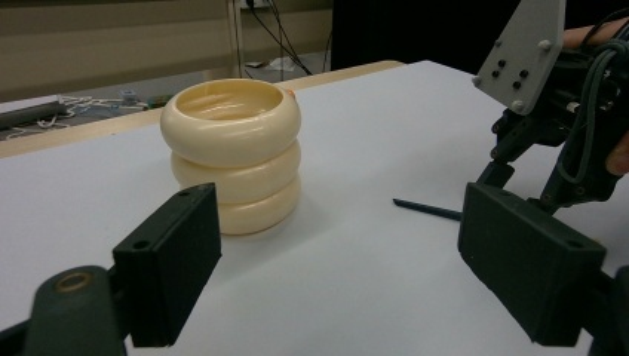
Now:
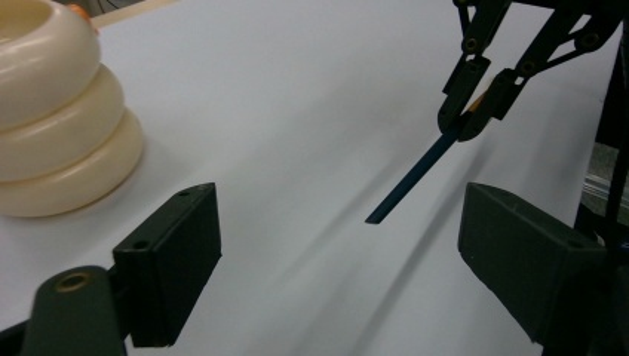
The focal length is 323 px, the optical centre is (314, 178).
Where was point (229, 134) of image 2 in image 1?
[363, 200]
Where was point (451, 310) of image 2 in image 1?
out of view
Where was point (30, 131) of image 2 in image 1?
[249, 171]
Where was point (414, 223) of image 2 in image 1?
hidden
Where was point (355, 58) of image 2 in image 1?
[475, 156]
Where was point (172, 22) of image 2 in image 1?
[318, 103]
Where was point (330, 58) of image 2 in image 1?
[451, 152]
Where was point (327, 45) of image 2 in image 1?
[448, 140]
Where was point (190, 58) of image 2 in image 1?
[332, 133]
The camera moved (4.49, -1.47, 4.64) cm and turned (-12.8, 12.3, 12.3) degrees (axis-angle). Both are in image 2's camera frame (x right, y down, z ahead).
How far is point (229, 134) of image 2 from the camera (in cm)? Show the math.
Same point in image 1: (363, 200)
Lens distortion: small
Corrected for the turn = (363, 200) rotated by (12.8, -12.3, -12.3) degrees = (289, 124)
Shift in x = 289 - 229 = 60 px
Pixels from centre = 289 - 314 = -25 px
Depth = (focal length * move right - pixels from centre * move ahead) / shift = (323 * 4.49 - (-25) * 4.64) / 60 = (1450.27 - (-116)) / 60 = 1566.27 / 60 = 26.1 cm
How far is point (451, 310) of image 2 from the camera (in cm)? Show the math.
Same point in image 1: out of view, so can't triangulate
Estimated depth ≈ 16.7 cm
